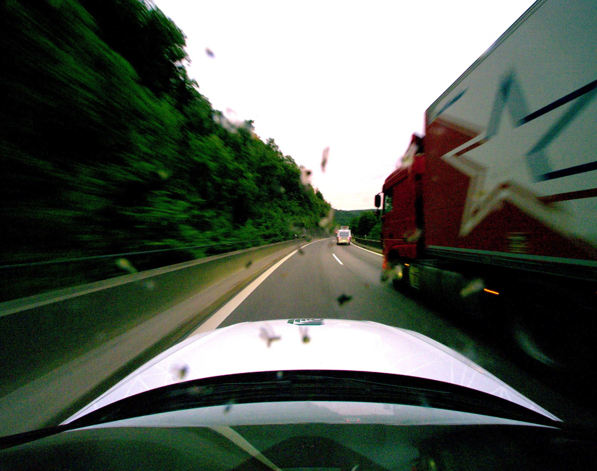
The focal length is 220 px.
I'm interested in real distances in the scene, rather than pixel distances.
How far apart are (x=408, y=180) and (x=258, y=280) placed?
17.4ft

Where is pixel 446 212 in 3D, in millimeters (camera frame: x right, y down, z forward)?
(2419, -359, 3765)

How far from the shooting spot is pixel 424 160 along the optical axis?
4627mm

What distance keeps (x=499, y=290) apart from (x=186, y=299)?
5.38 meters

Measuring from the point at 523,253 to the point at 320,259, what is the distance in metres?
11.7

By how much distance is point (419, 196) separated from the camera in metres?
4.81

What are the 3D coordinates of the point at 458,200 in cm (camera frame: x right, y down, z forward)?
(244, -51, 350)

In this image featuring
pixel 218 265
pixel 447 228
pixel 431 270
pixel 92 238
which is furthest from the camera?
pixel 92 238

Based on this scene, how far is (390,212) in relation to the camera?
6522mm

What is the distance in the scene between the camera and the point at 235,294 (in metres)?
5.73

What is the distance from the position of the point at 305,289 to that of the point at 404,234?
303 cm

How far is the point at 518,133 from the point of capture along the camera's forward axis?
8.23 ft

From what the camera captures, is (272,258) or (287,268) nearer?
(287,268)

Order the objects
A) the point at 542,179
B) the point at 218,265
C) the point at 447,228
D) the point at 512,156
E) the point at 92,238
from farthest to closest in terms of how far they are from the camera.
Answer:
the point at 92,238, the point at 218,265, the point at 447,228, the point at 512,156, the point at 542,179

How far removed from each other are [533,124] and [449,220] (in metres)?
1.64

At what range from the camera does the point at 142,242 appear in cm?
1192

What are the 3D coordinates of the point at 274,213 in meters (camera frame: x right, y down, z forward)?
(-4.78, -3.34, 37.42)

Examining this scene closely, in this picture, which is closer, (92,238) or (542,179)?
(542,179)

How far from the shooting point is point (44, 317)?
226 cm

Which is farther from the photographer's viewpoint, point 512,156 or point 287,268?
point 287,268

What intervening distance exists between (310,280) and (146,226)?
10529 mm

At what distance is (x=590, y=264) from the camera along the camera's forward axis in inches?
74.5

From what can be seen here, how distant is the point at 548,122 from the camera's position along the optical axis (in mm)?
2207
